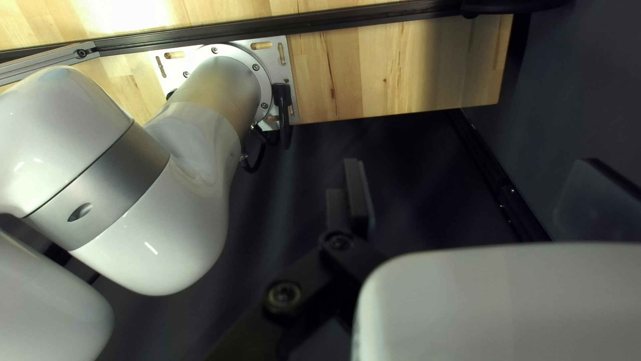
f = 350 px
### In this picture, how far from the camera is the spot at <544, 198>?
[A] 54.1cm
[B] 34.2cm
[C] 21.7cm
A

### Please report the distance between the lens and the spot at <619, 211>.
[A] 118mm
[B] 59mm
A

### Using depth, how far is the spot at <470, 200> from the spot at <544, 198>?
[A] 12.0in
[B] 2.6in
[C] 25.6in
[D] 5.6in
D

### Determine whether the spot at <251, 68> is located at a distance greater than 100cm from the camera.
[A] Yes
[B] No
B

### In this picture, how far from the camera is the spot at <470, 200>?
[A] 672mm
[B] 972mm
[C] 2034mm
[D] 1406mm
A

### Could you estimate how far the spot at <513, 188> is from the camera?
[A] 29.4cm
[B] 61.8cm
B

